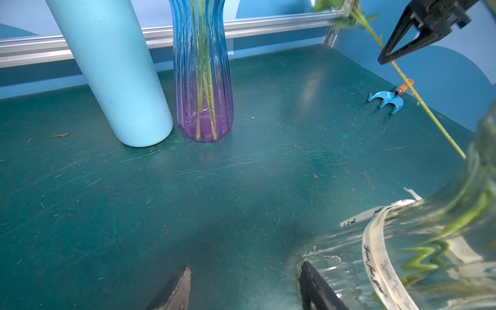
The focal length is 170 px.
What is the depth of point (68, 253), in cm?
20.3
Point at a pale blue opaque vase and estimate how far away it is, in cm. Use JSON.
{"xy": [99, 25], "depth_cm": 17.3}
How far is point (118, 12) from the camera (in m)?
0.179
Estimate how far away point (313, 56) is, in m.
0.571
